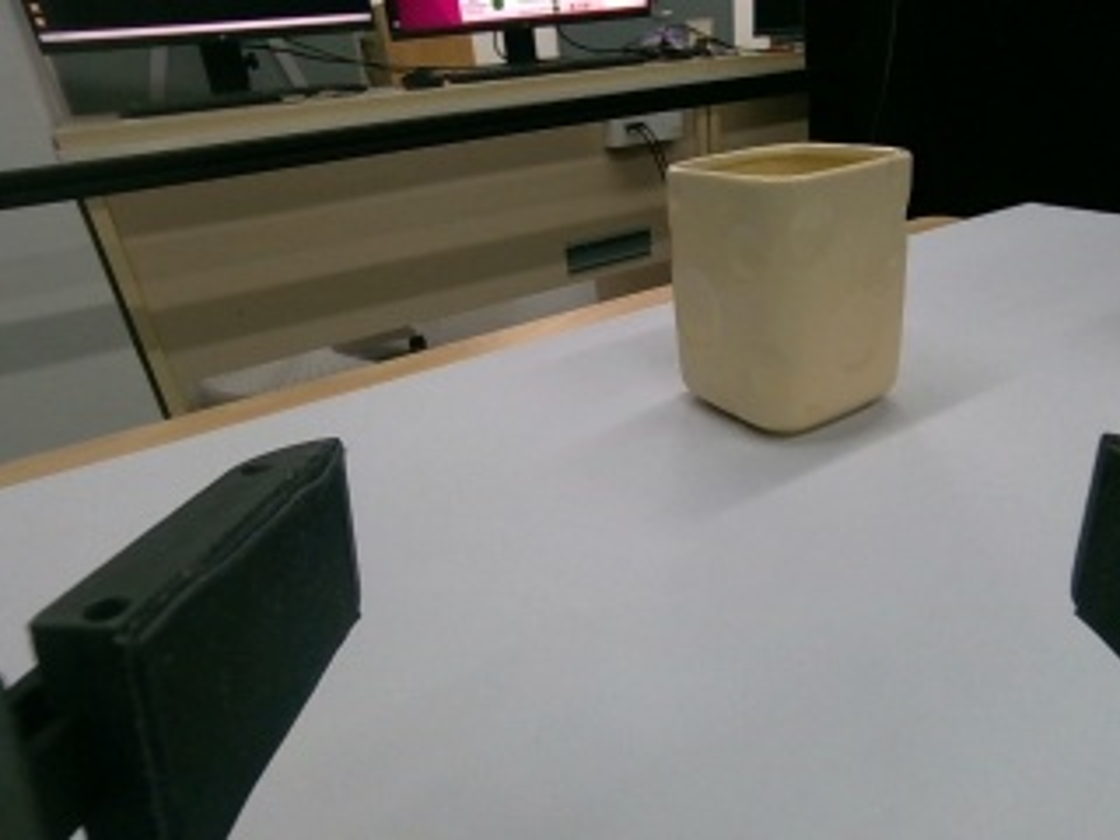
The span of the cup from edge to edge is 9.9cm.
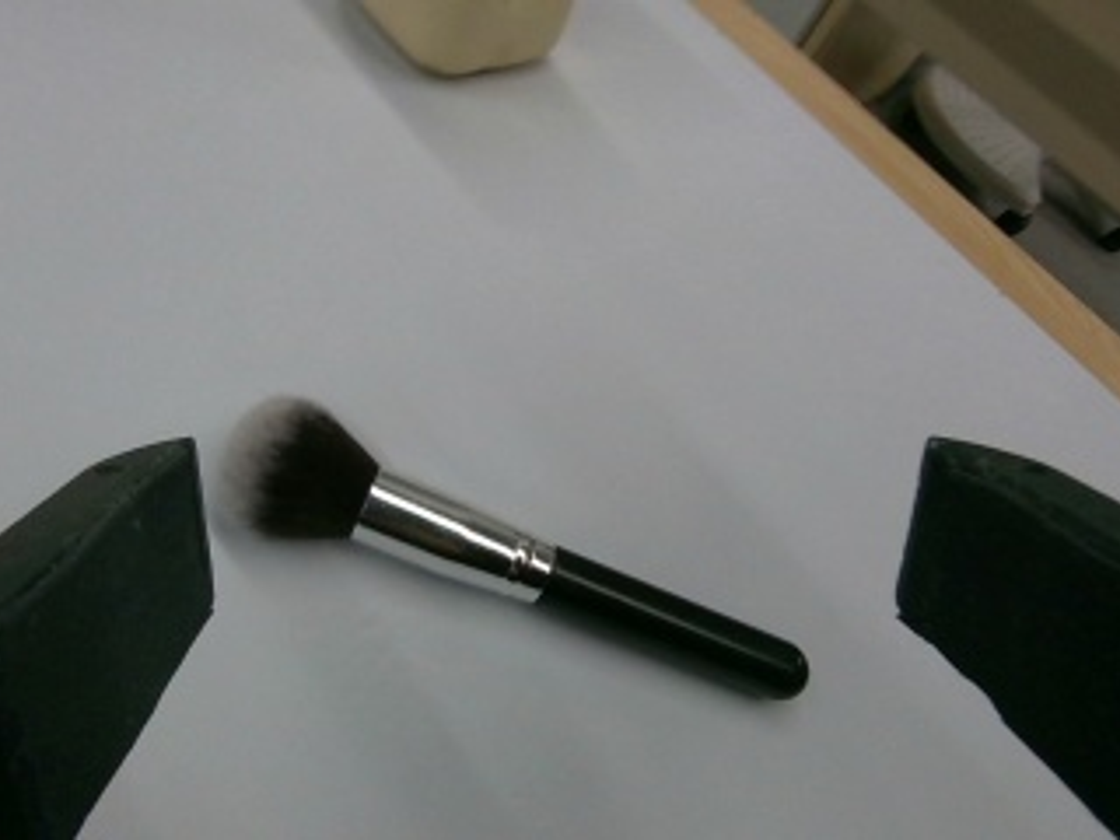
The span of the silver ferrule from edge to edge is 1.8cm.
